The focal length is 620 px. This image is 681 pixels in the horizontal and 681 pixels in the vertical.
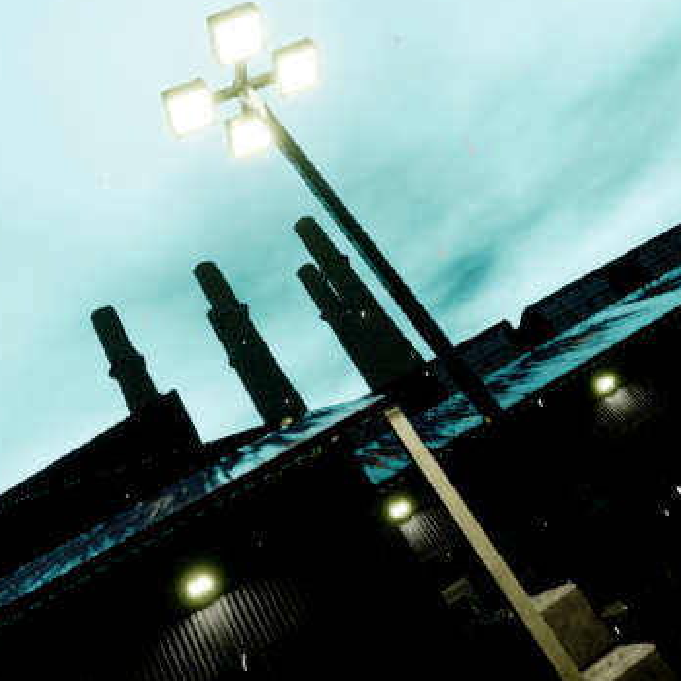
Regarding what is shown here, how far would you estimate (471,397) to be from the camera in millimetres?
6880

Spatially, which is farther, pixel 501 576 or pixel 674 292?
pixel 674 292

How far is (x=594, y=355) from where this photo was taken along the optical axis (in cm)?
1775

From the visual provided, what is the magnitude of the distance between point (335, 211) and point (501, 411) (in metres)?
3.24

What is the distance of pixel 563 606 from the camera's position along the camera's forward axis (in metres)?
9.69

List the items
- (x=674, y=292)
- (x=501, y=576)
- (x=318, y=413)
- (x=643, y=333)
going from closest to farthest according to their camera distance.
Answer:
(x=501, y=576), (x=318, y=413), (x=643, y=333), (x=674, y=292)

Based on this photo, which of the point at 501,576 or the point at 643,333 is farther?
the point at 643,333

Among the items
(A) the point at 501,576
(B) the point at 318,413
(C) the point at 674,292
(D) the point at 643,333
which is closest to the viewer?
(A) the point at 501,576

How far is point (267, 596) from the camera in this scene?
1448cm

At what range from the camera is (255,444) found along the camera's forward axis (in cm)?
1484

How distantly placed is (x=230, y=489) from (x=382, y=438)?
43.1 feet

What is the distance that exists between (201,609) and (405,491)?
366 inches

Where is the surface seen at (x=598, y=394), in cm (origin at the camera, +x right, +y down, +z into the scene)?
(954, 196, 2378)

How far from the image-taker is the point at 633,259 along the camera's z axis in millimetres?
30502

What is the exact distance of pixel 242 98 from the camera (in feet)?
30.0

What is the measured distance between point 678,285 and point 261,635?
17.9 metres

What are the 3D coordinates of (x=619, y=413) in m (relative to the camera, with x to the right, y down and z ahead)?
(10.15, 2.64, 23.43)

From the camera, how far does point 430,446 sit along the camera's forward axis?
16863mm

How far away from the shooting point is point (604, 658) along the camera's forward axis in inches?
356

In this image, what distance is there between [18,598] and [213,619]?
6419 millimetres

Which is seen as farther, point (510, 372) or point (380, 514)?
point (510, 372)

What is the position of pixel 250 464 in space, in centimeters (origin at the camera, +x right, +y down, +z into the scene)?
(-159, 213, 1082)

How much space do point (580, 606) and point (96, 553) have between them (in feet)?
24.0
